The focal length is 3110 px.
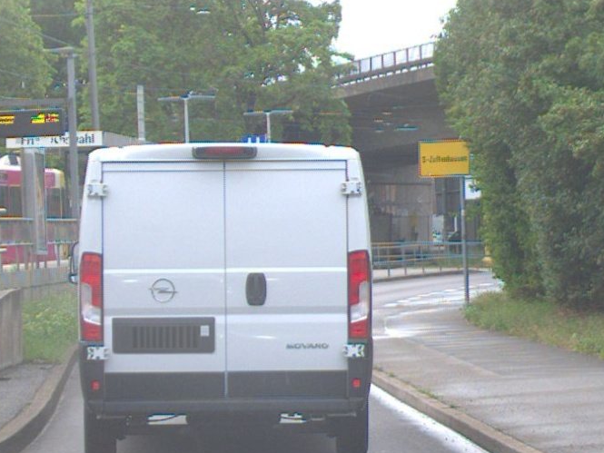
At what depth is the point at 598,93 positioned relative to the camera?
3498cm

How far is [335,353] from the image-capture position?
814 inches

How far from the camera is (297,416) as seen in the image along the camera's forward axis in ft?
68.5

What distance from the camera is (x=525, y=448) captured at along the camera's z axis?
70.9ft

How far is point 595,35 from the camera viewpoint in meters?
38.6

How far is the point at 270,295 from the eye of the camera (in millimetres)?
20654

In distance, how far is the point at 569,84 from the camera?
37.7 m

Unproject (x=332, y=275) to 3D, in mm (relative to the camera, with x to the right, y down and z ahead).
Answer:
(204, 321, 20634)

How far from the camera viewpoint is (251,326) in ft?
67.7

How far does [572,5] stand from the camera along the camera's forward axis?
4042 centimetres
